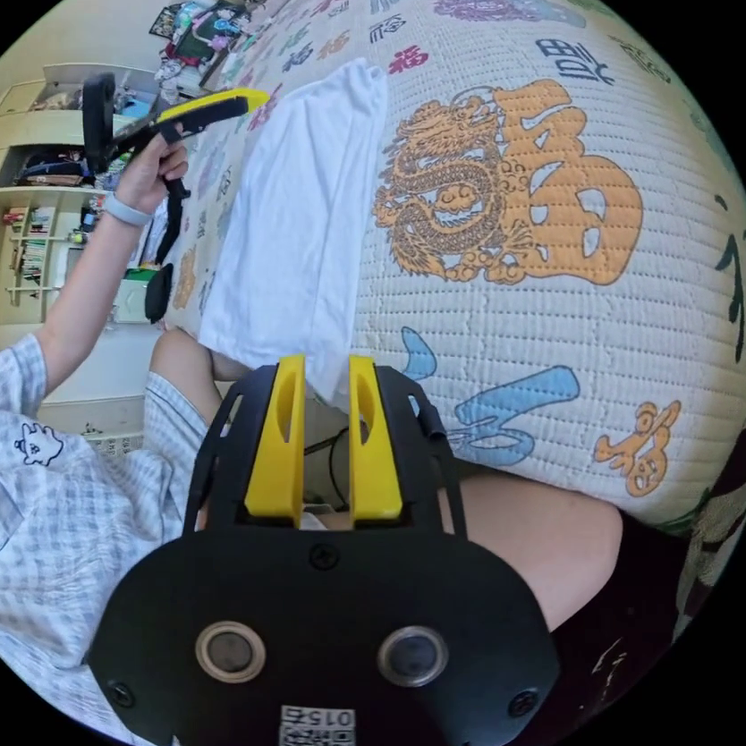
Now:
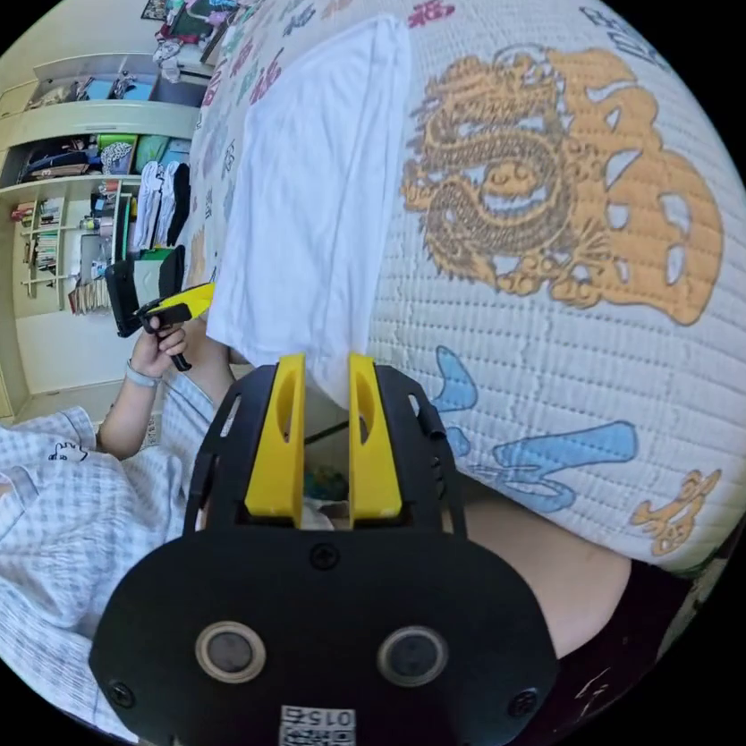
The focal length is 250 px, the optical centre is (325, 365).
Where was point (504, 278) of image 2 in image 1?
[451, 270]
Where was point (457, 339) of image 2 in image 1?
[417, 320]
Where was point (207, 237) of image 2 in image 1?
[198, 255]
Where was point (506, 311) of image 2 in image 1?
[453, 294]
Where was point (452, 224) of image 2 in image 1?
[411, 235]
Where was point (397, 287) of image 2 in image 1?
[370, 286]
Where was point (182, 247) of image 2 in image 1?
[170, 265]
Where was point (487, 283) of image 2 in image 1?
[438, 275]
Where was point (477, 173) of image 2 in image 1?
[431, 195]
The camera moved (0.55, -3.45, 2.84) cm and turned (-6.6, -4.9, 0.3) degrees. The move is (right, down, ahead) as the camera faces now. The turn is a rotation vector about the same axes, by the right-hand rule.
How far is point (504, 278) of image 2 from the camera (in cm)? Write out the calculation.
Match in image 1: (451, 270)
Lens distortion: too large to triangulate
Depth by eye ≈ 9.7 cm
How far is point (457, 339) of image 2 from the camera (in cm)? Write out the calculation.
Match in image 1: (417, 320)
Lens distortion: too large to triangulate
Depth by eye ≈ 12.0 cm
